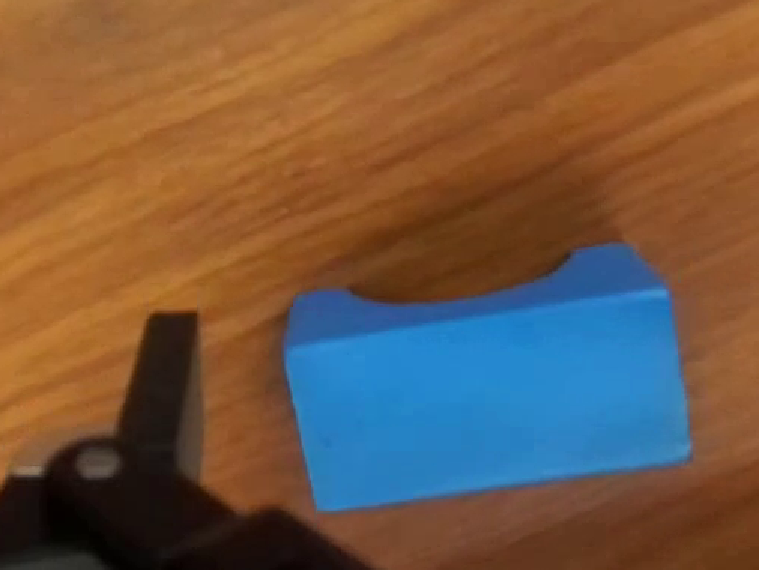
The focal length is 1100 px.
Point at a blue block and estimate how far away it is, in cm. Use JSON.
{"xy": [514, 385], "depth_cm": 17.9}
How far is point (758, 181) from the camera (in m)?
0.197
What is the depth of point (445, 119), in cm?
19.9
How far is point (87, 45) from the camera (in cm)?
20.1
